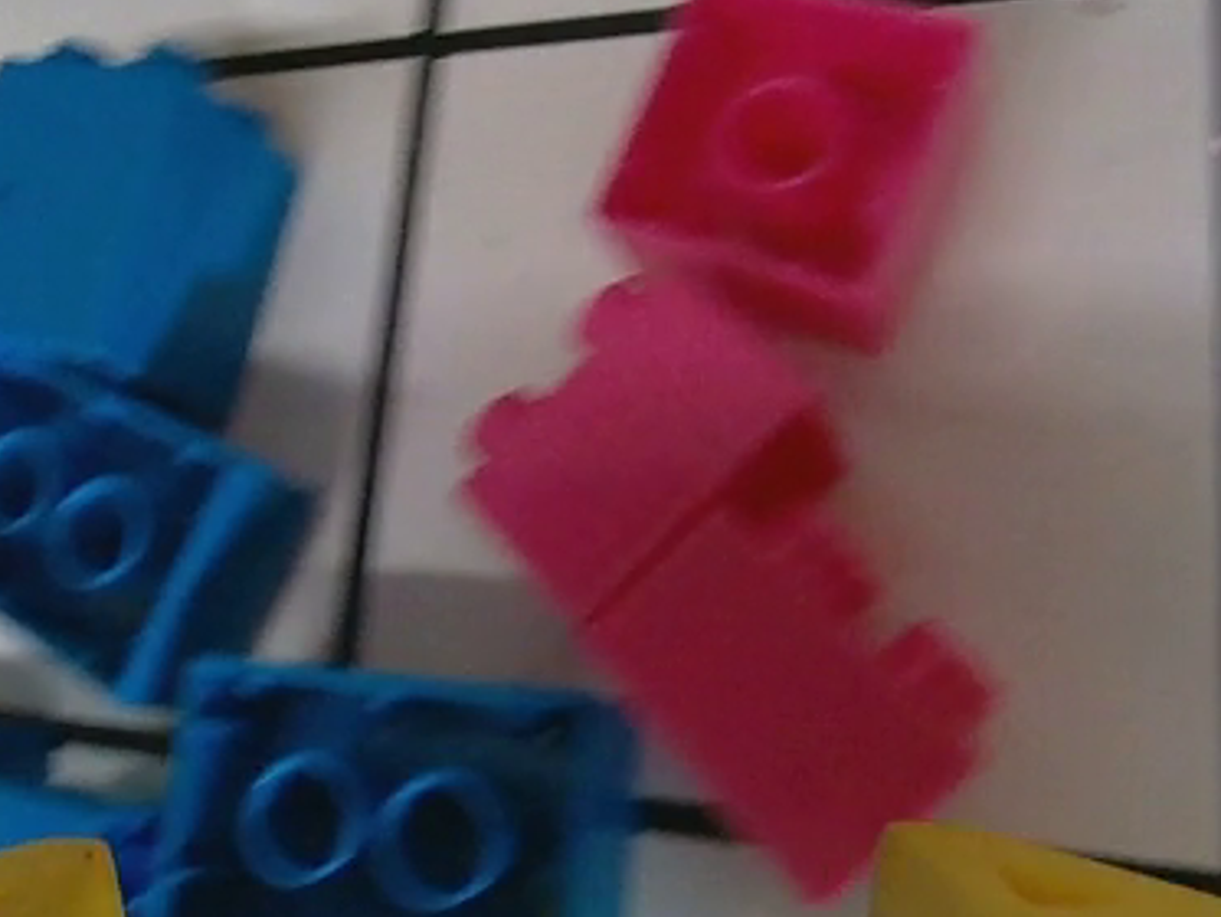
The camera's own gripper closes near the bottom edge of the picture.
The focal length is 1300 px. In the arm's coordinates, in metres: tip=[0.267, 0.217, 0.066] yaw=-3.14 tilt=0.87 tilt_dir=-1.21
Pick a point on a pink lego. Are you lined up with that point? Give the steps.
Pink lego: pixel (653, 486)
Going straight down, the gripper lands at: (682, 892)
Error right in the picture ~ 0.007 m, ignoring height (the point only appears left of the landing spot because of the viewpoint)
Error up in the picture ~ 0.036 m
Picture right, in the arm's axes = (cos(yaw), sin(yaw)) = (cos(-3.14), sin(-3.14)) = (-1.000, -0.002)
Picture up, in the arm's axes = (-sin(yaw), cos(yaw)) = (0.002, -1.000)
Move = error right * picture right + error up * picture up = 0.007 * (-1.000, -0.002) + 0.036 * (0.002, -1.000) = (-0.007, -0.036) m
New position = tip + move = (0.267, 0.217) + (-0.007, -0.036) = (0.260, 0.181) m
Length of the move = sqrt((-0.007)**2 + (-0.036)**2) = 0.037 m
Lined up (within 0.02 m)? 0.037 >= 0.02, so no
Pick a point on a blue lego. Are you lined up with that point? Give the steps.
Blue lego: pixel (391, 830)
Going straight down, the gripper lands at: (682, 892)
Error right in the picture ~ -0.025 m
Error up in the picture ~ 0.006 m
Picture right, in the arm's axes = (cos(yaw), sin(yaw)) = (cos(-3.14), sin(-3.14)) = (-1.000, -0.002)
Picture up, in the arm's axes = (-sin(yaw), cos(yaw)) = (0.002, -1.000)
Move = error right * picture right + error up * picture up = -0.025 * (-1.000, -0.002) + 0.006 * (0.002, -1.000) = (0.025, -0.006) m
New position = tip + move = (0.267, 0.217) + (0.025, -0.006) = (0.292, 0.211) m
Length of the move = sqrt(0.025**2 + (-0.006)**2) = 0.026 m
Lined up (within 0.02 m)? 0.026 >= 0.02, so no
